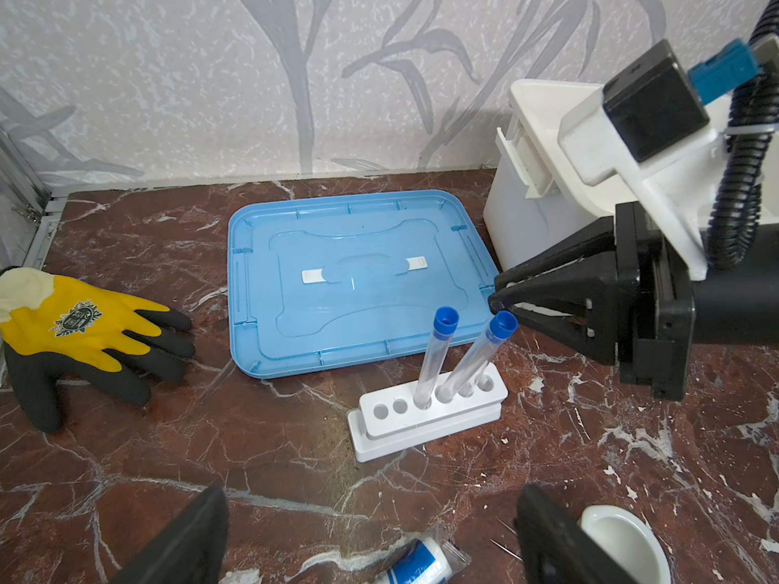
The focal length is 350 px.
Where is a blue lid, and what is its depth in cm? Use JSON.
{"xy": [344, 267], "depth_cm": 45.2}
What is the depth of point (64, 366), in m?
0.329
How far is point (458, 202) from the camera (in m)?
0.527
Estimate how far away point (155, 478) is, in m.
0.308
